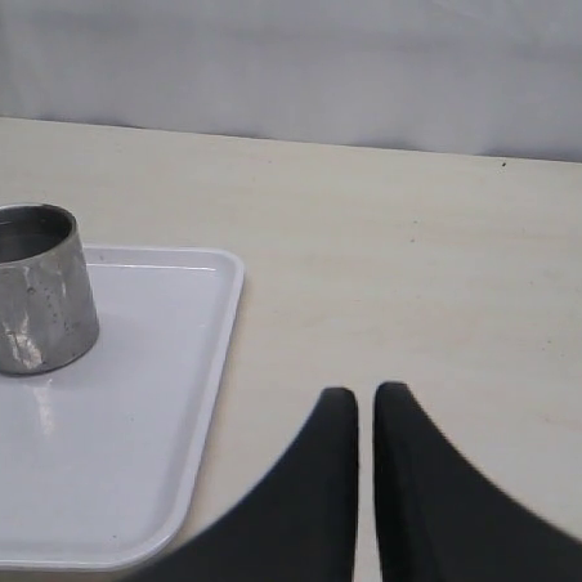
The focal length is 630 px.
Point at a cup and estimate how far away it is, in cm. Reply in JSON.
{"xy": [23, 287], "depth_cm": 36.0}
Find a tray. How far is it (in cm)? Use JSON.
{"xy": [85, 451], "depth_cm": 34.3}
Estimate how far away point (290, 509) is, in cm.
7.5
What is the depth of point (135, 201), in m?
0.577
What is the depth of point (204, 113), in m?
0.735
